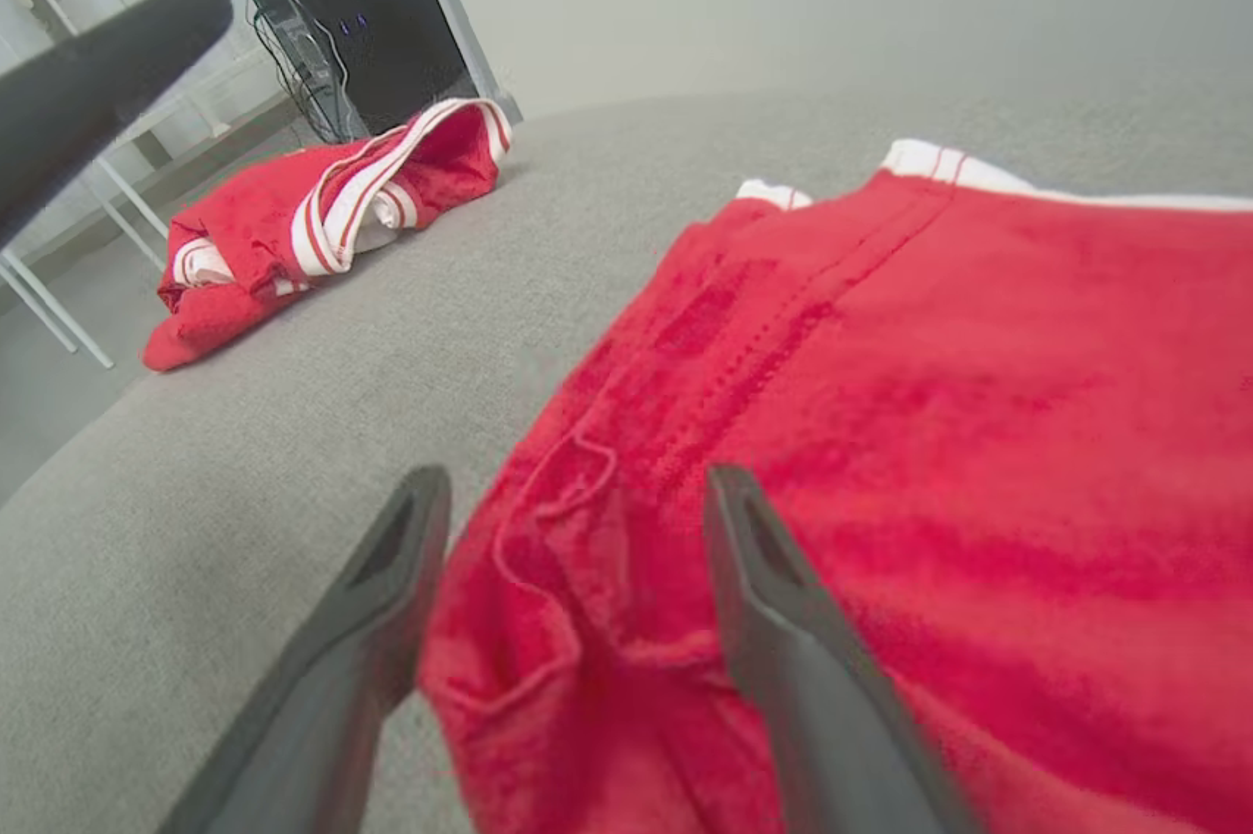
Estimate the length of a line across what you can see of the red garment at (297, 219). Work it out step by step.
True size ≈ 22.5 cm
Opposite edges: (161, 299), (494, 106)
Size in the image = √((494 − 161)² + (299 − 106)²) = 385 px
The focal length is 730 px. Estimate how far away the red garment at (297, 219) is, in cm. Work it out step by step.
Depth = focal length × true size ÷ size in the image = 730 × 22.5 ÷ 385 = 42.7 cm
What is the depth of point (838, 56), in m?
0.665
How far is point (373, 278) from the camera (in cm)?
36.6
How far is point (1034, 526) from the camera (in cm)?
9.0
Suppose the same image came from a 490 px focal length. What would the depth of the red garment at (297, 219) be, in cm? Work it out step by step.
Depth = focal length × true size ÷ size in the image = 490 × 22.5 ÷ 385 = 28.6 cm
